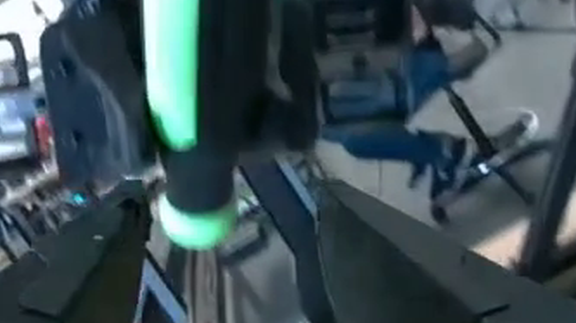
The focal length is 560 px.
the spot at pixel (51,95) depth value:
0.179 m
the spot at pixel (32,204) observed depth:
4.828 m
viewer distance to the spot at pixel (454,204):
2.680 m
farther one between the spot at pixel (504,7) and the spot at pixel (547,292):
the spot at pixel (504,7)
